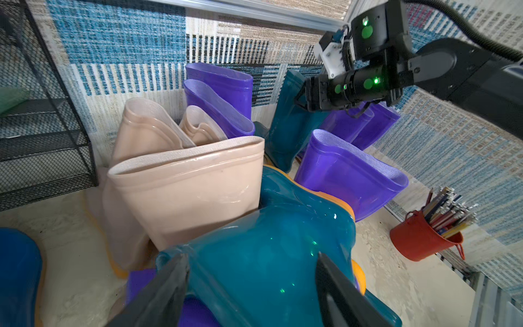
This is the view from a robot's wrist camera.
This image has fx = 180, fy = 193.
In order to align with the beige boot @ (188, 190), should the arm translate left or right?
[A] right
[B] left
B
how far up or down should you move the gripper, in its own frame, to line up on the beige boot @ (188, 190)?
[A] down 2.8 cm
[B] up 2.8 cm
A
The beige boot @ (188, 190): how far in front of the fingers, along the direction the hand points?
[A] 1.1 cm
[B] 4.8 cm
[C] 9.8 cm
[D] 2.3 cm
C
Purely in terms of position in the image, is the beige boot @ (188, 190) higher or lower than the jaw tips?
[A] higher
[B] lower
A
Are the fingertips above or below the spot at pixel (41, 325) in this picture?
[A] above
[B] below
A
